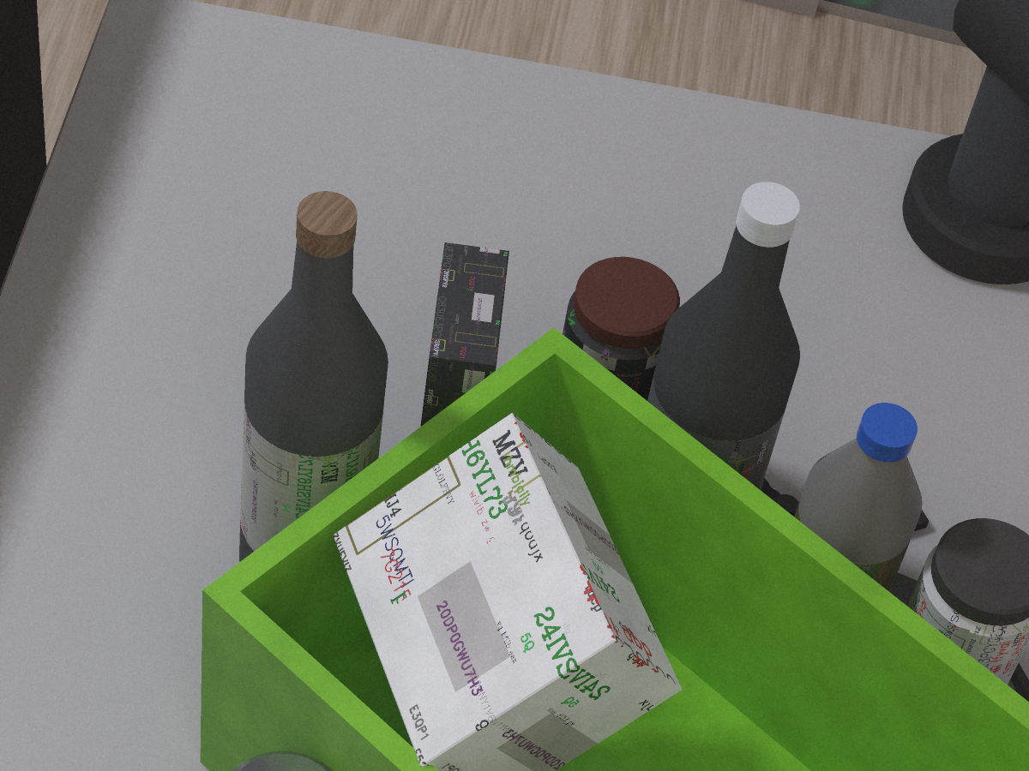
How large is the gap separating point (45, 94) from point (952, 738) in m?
1.62

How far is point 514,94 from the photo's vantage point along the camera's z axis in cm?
172.2

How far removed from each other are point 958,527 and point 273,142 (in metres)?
0.57

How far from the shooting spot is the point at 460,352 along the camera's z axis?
4.400 ft

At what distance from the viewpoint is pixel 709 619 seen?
54.61 inches

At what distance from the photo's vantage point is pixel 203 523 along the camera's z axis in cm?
146.5

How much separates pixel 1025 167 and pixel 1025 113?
0.05 meters

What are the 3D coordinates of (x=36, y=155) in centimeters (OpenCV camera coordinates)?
(-36.5, -17.6, 187.5)

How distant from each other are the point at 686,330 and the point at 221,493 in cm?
32.4

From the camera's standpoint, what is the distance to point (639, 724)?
140.4cm

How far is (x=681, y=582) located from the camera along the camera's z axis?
4.550ft

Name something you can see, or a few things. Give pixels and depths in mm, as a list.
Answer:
- box [503, 609]: 1195 mm

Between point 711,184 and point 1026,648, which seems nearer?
point 1026,648

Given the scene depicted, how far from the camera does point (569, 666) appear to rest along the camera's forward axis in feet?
3.81

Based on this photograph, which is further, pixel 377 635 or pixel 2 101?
pixel 2 101

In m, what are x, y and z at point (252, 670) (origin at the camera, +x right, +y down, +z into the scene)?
(-0.132, 0.144, 1.241)

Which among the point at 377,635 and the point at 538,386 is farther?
the point at 538,386

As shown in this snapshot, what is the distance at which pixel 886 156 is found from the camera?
5.651ft
